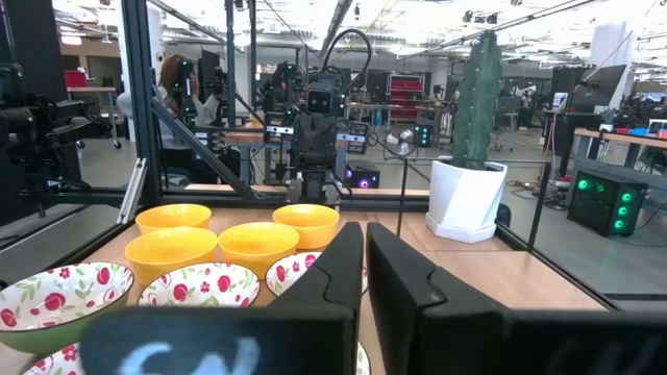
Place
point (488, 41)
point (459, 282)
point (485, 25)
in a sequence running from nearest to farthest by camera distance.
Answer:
1. point (459, 282)
2. point (488, 41)
3. point (485, 25)

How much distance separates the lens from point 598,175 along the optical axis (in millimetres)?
3022

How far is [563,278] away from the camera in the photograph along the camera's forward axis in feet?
1.783

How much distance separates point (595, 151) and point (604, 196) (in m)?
0.586

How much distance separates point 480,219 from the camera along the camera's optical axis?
0.647m

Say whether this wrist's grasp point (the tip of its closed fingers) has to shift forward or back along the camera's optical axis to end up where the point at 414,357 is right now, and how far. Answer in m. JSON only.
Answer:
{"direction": "back", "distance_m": 0.041}

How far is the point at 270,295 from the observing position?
1.552 ft

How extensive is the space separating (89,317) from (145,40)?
61.3 cm

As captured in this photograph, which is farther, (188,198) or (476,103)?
(188,198)

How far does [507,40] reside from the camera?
437.4cm

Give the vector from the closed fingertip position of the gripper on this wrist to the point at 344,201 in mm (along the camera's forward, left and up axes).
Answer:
(711, -19, -18)

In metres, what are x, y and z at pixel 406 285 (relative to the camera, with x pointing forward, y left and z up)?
(0.070, -0.015, -0.020)

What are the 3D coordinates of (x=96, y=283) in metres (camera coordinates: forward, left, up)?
(0.433, 0.300, -0.125)

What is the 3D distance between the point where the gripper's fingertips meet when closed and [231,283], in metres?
0.390

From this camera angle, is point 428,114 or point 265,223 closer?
point 265,223

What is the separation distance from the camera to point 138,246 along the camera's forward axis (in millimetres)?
525

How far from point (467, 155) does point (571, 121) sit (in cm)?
356.1

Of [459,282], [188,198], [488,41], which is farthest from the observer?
[188,198]

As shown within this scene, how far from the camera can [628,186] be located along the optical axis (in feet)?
9.237

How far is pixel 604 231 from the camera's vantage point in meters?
2.954

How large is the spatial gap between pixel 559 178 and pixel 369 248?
4.228 meters

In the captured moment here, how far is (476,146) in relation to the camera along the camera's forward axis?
0.610 meters

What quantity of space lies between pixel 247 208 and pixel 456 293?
0.790 meters

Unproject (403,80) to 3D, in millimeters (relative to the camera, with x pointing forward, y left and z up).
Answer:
(4297, -902, 1322)

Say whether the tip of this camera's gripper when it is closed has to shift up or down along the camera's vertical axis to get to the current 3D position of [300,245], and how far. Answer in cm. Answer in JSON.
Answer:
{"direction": "down", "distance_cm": 8.6}

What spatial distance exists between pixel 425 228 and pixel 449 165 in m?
0.149

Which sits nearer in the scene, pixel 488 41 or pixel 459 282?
pixel 459 282
